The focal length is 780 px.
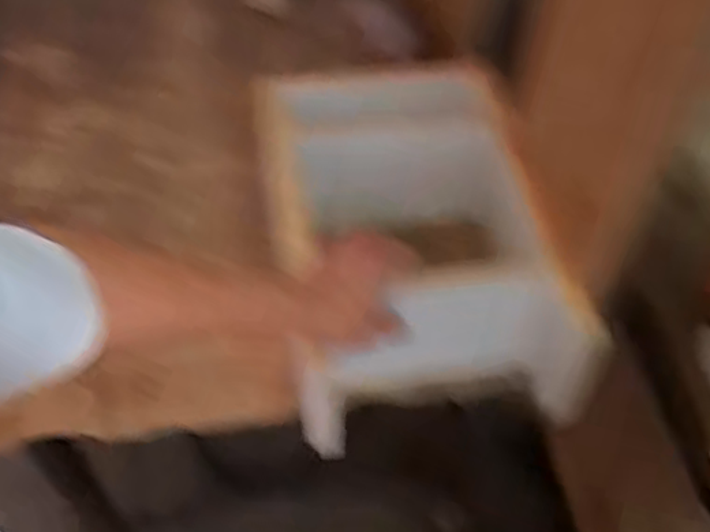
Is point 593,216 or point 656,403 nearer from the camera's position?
point 593,216

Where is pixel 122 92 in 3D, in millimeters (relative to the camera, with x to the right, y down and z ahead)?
(-396, -296, 1335)

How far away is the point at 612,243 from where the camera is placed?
1064mm

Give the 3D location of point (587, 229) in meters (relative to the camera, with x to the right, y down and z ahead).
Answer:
(0.318, -0.049, 1.054)

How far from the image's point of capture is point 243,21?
139.7 centimetres

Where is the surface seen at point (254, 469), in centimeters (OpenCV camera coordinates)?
(-19.7, 40.2, 152.6)

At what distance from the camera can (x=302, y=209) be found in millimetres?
1067

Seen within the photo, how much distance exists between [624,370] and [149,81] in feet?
2.985

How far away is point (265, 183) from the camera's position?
110.0 cm

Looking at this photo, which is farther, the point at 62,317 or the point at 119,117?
the point at 119,117

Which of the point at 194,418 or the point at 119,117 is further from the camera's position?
the point at 119,117

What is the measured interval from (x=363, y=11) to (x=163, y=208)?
555mm

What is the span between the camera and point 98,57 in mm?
1382

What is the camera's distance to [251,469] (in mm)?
1525

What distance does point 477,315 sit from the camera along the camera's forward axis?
76.9cm

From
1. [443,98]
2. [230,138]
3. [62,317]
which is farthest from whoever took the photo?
[230,138]

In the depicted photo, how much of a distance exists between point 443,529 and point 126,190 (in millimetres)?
851

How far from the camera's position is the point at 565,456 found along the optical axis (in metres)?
1.399

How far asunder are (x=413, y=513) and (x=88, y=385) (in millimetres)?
818

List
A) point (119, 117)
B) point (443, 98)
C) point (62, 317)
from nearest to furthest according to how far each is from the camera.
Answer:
point (62, 317) → point (443, 98) → point (119, 117)

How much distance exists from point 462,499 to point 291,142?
79.9 cm

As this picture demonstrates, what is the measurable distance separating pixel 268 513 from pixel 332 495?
129 millimetres

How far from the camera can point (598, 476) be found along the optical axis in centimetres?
134.9
